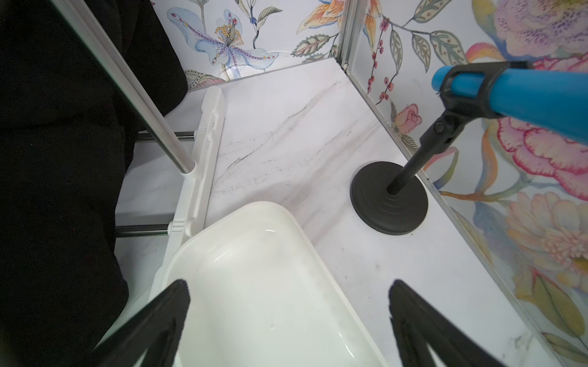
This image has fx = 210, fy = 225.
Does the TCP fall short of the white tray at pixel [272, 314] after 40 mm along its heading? yes
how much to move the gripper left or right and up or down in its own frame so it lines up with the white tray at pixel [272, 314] left 20 mm and down 170 mm
